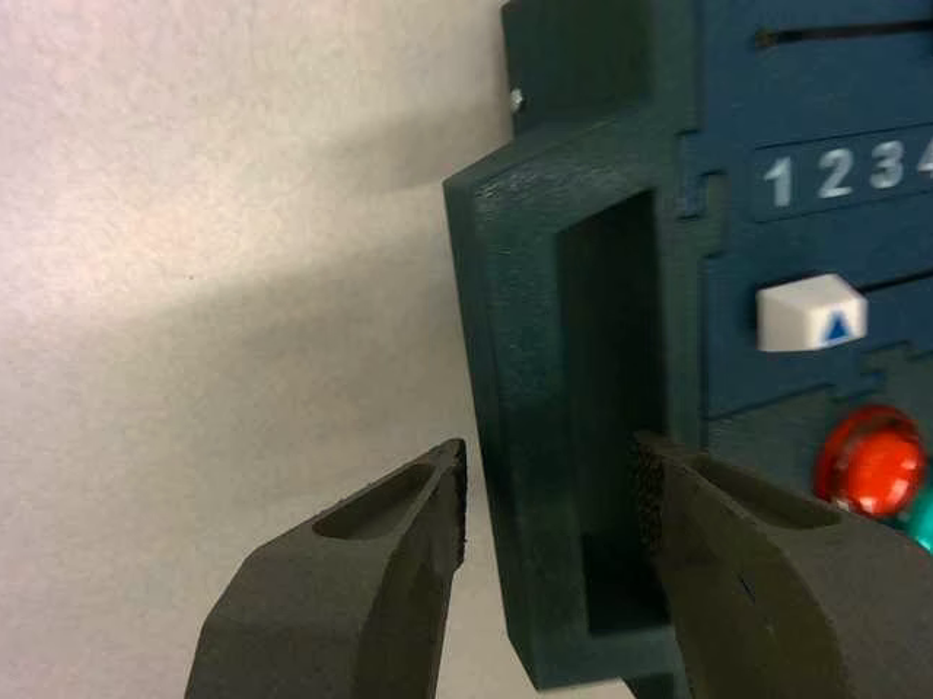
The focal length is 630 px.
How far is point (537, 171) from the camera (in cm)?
11.3
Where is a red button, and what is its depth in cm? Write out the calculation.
Pixel: (872, 459)
Endpoints: (827, 440), (921, 480)
Span in pixels = sqrt((921 - 827)^2 + (480 - 440)^2) = 102 px
Actual span ≈ 2.6 cm
Depth = focal length * actual span / span in pixels = 630 * 2.6 / 102 = 16.1 cm
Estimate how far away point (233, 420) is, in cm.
19.0
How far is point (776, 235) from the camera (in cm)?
13.4
